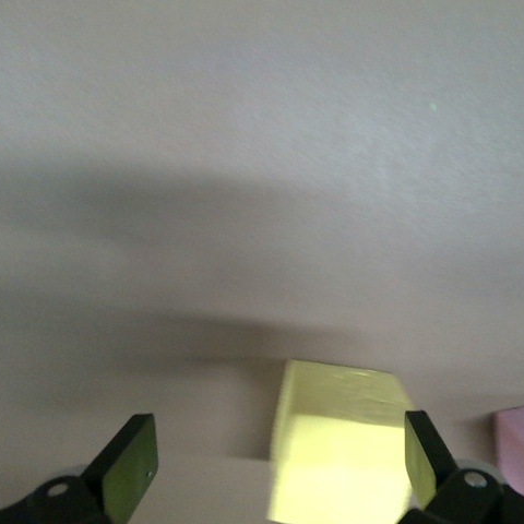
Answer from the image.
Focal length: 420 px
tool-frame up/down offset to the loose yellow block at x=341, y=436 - Down: 2 cm.
